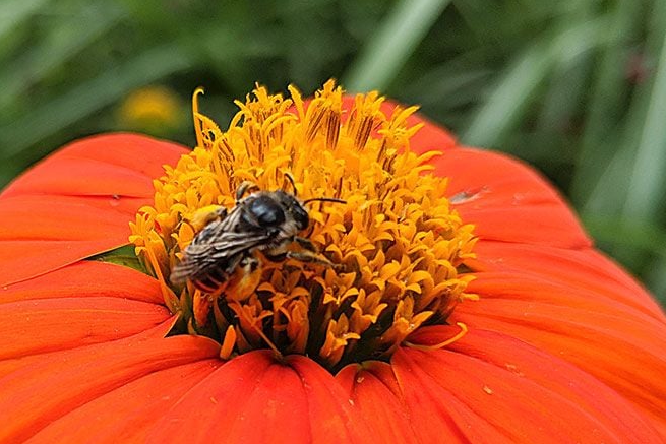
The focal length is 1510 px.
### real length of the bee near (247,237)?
approximately 1.4 cm

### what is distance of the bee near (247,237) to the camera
approximately 11.0 cm

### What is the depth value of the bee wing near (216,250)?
approximately 11.1 cm

